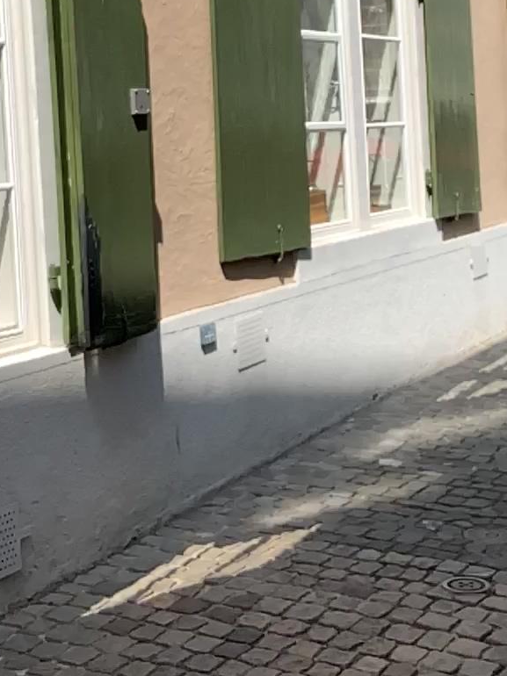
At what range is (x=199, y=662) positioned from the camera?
393cm

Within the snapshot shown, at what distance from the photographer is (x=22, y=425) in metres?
4.47

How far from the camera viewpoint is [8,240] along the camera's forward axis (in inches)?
179

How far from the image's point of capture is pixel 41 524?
4.49 meters

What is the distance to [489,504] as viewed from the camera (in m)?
5.10

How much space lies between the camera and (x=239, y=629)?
4138mm

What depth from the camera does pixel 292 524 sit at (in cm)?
500
